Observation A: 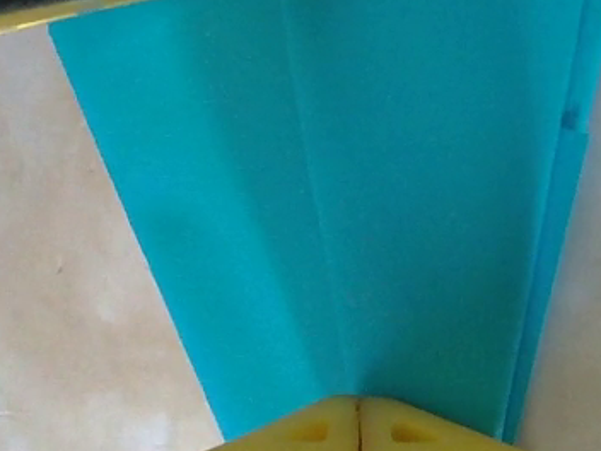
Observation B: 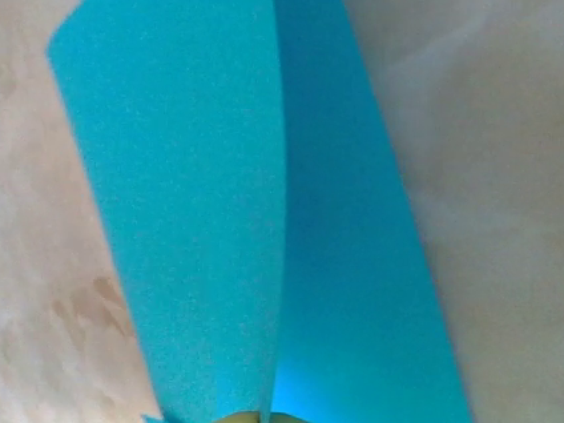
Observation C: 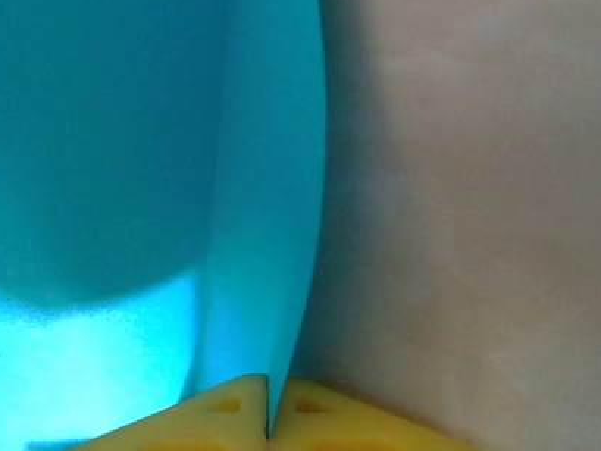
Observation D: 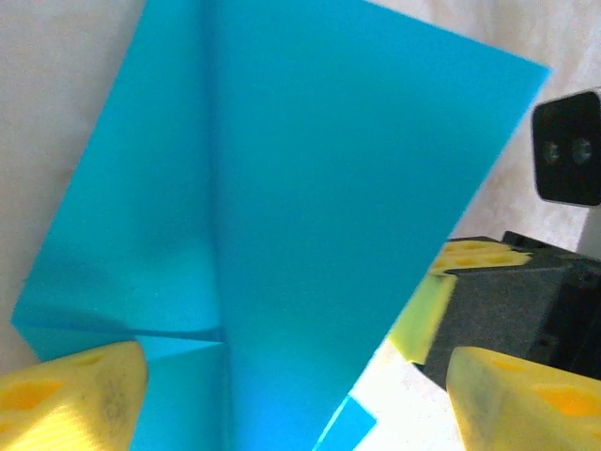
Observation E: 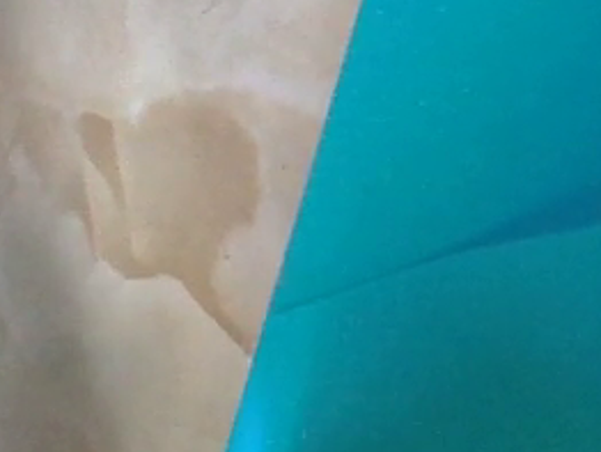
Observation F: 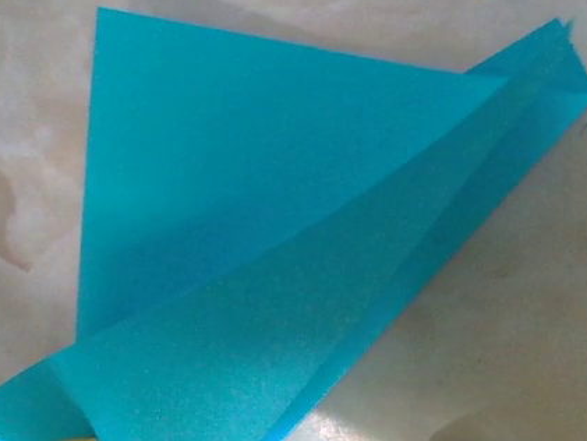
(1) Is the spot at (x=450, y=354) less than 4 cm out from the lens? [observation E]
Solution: No
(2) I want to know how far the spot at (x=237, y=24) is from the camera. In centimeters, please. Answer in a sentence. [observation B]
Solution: The depth of the spot at (x=237, y=24) is 9.3 cm.
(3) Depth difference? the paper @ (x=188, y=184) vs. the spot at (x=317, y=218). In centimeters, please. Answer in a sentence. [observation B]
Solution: The extra depth of the paper @ (x=188, y=184) over the spot at (x=317, y=218) is 2.0 cm.
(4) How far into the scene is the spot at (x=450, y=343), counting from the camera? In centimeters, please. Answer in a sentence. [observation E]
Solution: Judging by eye, the spot at (x=450, y=343) is 7.6 cm from the camera.
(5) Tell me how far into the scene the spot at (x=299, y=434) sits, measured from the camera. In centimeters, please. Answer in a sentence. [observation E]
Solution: Looking through the camera, the spot at (x=299, y=434) is about 8.8 cm away.
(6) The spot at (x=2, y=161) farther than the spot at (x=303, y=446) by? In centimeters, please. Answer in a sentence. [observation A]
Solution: The depth of the spot at (x=2, y=161) exceeds that of the spot at (x=303, y=446) by 6.1 cm.
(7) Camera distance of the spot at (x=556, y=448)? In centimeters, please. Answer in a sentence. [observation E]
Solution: The z-distance from the camera to the spot at (x=556, y=448) is 7.0 cm.
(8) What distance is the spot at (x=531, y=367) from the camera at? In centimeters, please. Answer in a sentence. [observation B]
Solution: The spot at (x=531, y=367) sits 8.0 cm from the camera.
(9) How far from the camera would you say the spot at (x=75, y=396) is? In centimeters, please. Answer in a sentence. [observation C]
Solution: The estimated depth of the spot at (x=75, y=396) from the camera is 11.2 cm.
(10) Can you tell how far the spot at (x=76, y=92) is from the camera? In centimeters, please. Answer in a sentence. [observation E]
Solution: Seen from the camera, the spot at (x=76, y=92) lies at a depth of 13.0 cm.
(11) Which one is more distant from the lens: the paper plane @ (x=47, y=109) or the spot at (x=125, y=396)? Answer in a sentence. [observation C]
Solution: For the paper plane @ (x=47, y=109) versus the spot at (x=125, y=396), the deeper object is the spot at (x=125, y=396).
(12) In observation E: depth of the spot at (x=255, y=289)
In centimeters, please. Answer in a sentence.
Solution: The picture puts the spot at (x=255, y=289) at a depth of 10.4 cm.
